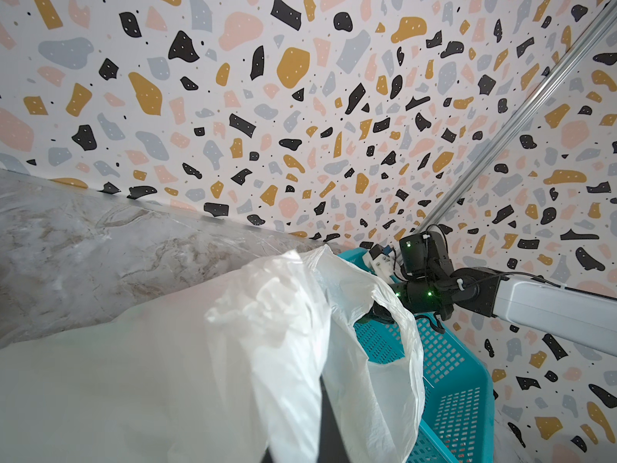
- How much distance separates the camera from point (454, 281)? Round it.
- 38 cm.
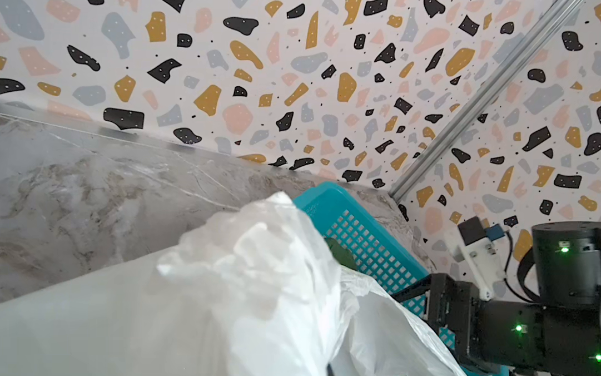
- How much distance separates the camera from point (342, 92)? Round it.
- 69 cm.
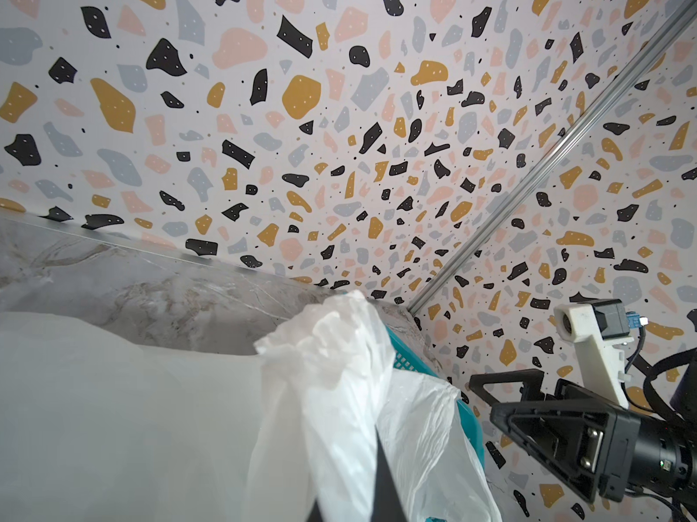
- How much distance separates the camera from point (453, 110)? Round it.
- 59 cm.
